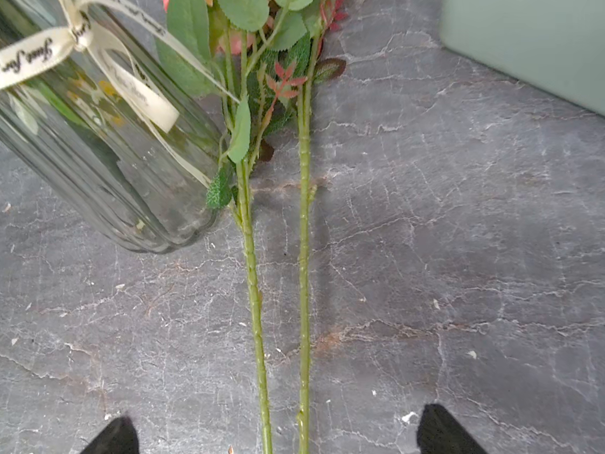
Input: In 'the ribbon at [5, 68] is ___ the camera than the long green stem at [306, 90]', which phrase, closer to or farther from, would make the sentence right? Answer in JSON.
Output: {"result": "closer to"}
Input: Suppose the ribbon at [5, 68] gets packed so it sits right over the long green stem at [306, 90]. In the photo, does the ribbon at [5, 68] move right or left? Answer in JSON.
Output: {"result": "right"}
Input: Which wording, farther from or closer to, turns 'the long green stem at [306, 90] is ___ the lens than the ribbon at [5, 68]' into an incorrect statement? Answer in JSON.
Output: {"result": "closer to"}
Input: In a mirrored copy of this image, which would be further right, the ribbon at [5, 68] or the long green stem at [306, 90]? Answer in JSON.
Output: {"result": "the ribbon"}
